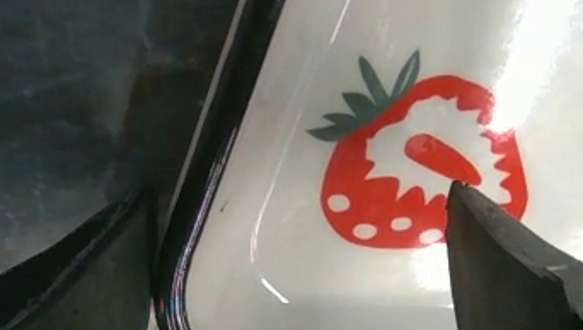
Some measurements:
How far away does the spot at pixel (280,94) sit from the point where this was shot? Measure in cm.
Approximately 14.7 cm
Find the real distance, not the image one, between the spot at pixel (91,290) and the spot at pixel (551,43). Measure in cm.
Approximately 11.3 cm
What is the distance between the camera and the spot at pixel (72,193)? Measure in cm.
Approximately 14.6 cm
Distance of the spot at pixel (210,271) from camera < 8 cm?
No
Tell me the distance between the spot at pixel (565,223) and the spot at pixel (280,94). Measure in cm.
Approximately 10.1 cm
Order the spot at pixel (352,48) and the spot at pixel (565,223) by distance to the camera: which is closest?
The spot at pixel (352,48)
